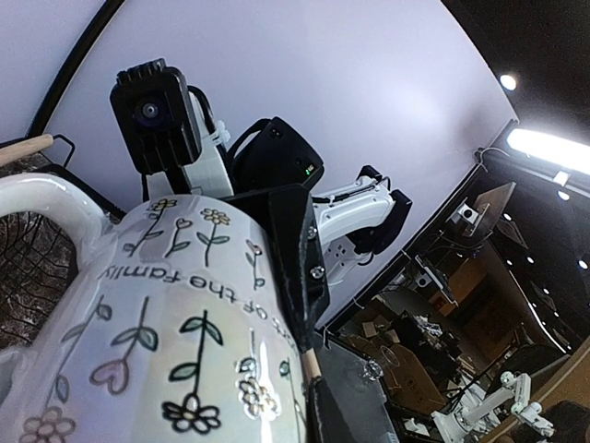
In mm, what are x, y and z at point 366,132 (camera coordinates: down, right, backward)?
(-219, 192, -732)

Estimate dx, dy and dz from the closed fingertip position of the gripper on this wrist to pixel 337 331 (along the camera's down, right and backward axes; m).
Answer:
(0.299, 0.161, -0.884)

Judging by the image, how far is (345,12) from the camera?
0.621m

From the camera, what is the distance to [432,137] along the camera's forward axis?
2.453 ft

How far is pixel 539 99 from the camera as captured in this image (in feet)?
5.825

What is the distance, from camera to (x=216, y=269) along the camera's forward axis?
0.285 ft

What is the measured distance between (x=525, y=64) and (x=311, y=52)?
7.035ft

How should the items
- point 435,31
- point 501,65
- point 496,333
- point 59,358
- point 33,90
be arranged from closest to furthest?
point 59,358, point 33,90, point 435,31, point 501,65, point 496,333

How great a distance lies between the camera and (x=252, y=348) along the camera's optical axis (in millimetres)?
69

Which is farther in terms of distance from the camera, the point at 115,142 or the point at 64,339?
the point at 115,142

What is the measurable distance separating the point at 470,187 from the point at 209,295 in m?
0.911

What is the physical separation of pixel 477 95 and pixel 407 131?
0.247m

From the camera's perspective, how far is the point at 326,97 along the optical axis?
0.695 m

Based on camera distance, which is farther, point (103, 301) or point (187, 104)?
point (187, 104)

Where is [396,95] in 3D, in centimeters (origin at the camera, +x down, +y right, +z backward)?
(-31.1, 26.9, -70.3)

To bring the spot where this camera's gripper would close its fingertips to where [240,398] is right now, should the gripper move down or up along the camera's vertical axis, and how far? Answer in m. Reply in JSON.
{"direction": "up", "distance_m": 0.020}

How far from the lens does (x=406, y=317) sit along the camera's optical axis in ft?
11.104

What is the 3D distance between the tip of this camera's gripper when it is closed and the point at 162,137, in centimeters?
12.7

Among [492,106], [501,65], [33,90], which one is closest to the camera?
[33,90]

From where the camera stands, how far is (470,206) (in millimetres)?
823

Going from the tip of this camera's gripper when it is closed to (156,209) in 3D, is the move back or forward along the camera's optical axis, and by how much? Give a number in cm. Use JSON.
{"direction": "forward", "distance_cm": 2.3}

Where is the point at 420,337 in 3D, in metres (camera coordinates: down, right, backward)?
(1.239, 1.445, -3.070)

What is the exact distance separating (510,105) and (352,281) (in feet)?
2.321

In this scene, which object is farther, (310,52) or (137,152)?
(310,52)

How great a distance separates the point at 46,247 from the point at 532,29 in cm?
265.5

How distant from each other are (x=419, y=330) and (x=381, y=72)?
10.416 ft

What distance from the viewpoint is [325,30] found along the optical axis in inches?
25.03
